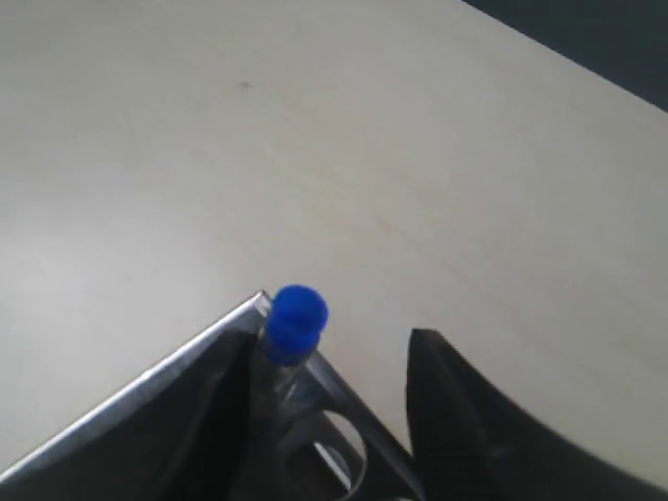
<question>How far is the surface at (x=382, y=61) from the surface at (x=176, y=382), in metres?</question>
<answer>Approximately 0.31 metres.</answer>
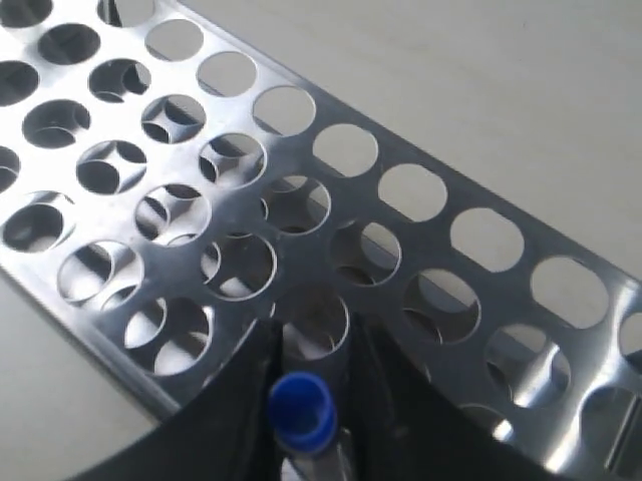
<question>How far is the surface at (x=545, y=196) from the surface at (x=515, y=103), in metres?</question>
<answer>Approximately 0.07 metres.</answer>
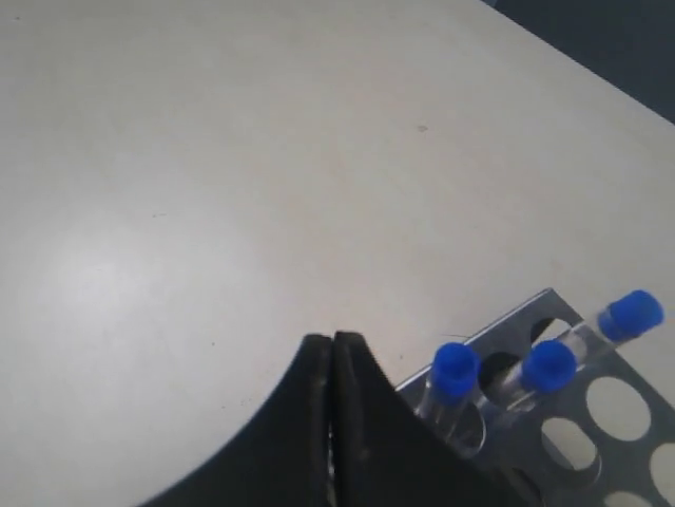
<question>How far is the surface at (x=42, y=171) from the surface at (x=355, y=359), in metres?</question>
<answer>Approximately 0.30 metres.</answer>
